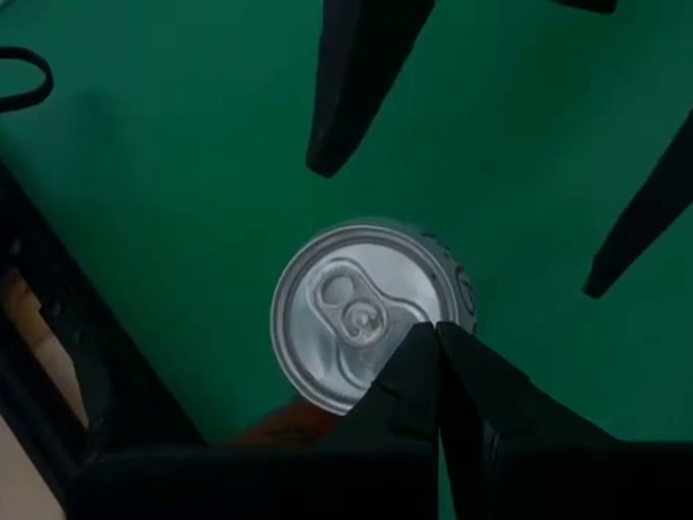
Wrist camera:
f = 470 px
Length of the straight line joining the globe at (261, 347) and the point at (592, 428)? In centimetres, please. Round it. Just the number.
No globe visible
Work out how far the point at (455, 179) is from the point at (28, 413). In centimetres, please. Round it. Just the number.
27
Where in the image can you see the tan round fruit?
Not in the image
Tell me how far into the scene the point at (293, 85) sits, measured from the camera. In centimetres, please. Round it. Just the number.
27
